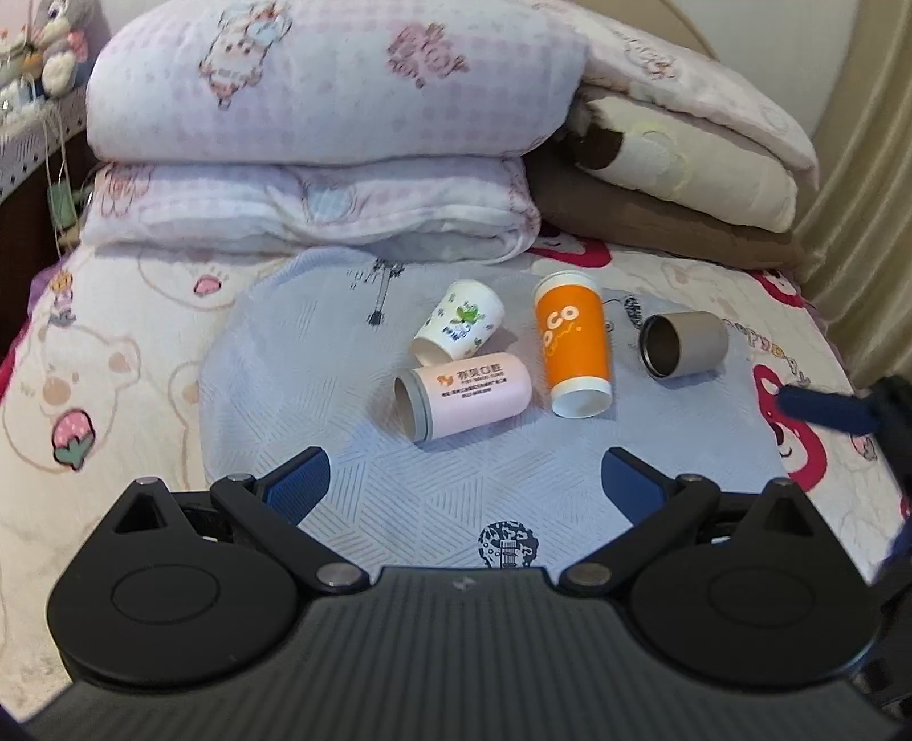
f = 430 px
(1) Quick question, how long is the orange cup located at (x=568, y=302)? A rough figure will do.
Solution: It's 15 centimetres long.
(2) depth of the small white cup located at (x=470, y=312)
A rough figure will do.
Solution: Around 41 centimetres.
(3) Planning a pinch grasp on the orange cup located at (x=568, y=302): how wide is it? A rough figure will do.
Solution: Something like 7 centimetres.
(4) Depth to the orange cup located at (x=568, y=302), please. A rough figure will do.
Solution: Around 42 centimetres.
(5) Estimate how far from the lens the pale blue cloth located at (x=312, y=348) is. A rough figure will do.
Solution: About 42 centimetres from the camera.
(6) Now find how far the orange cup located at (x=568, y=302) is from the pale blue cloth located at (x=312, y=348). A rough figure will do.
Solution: It's about 27 centimetres.
